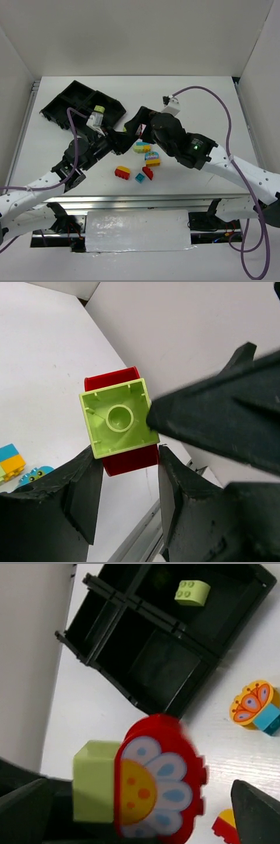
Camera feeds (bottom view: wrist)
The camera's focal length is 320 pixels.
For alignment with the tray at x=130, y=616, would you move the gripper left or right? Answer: left
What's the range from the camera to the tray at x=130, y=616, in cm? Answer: 50.7 cm
